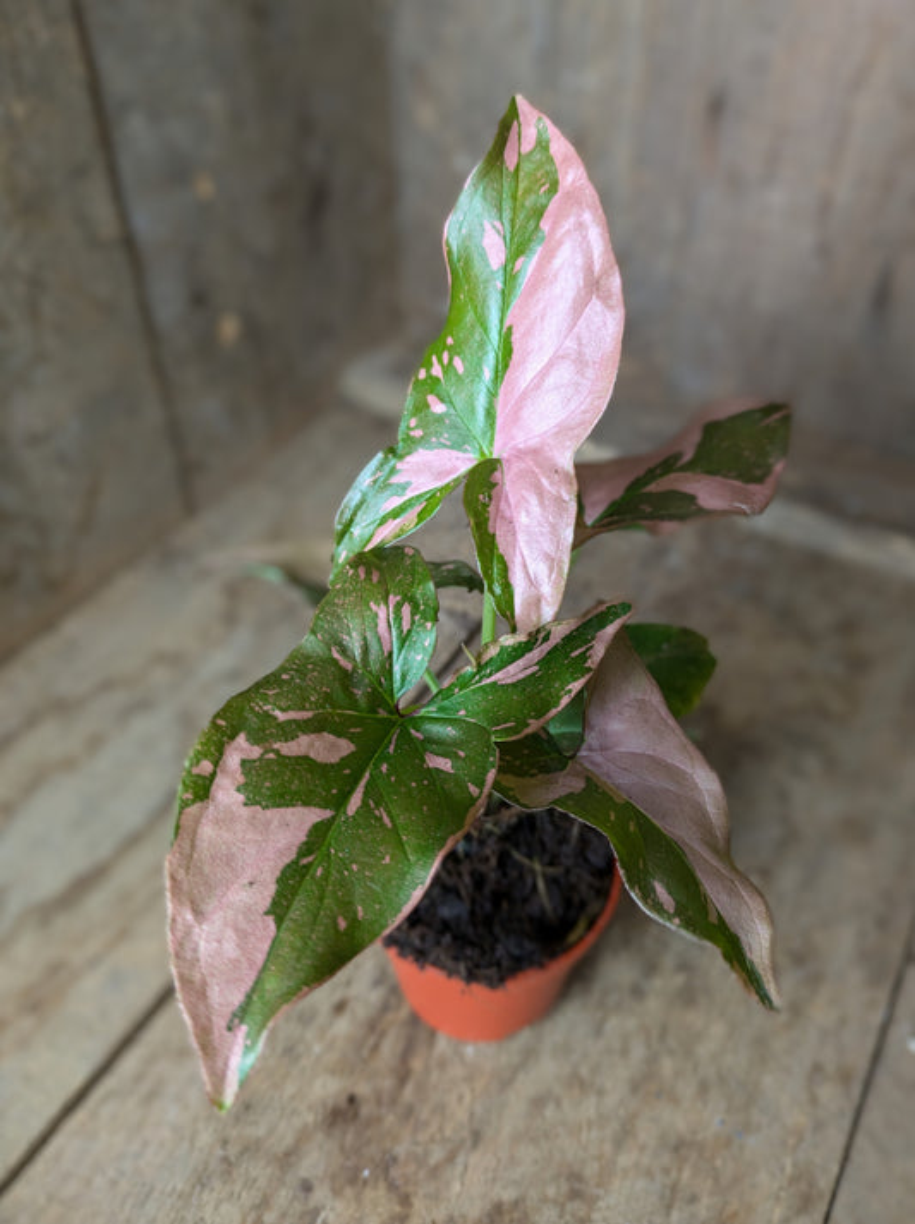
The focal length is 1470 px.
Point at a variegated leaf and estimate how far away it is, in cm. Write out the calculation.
Pixel: (316, 811)
Endpoints: (208, 1089), (424, 569)
Size in pixels = √((424 - 208)² + (1089 - 569)²) = 563 px
Actual size ≈ 10.7 cm
Distance = focal length × actual size / size in pixels = 1470 × 10.7 / 563 = 27.9 cm
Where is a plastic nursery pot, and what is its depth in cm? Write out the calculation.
Pixel: (488, 999)
Endpoints: (418, 1015), (615, 908)
Size in pixels = √((615 - 418)² + (1015 - 908)²) = 224 px
Actual size ≈ 5.8 cm
Distance = focal length × actual size / size in pixels = 1470 × 5.8 / 224 = 38.1 cm
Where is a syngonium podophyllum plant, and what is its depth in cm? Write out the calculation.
Pixel: (526, 702)
Endpoints: (230, 1101), (594, 194)
Size in pixels = √((594 - 230)² + (1101 - 194)²) = 977 px
Actual size ≈ 19.2 cm
Distance = focal length × actual size / size in pixels = 1470 × 19.2 / 977 = 28.9 cm
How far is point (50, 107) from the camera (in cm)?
50.4
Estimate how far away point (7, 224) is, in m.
0.508
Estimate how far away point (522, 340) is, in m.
0.285
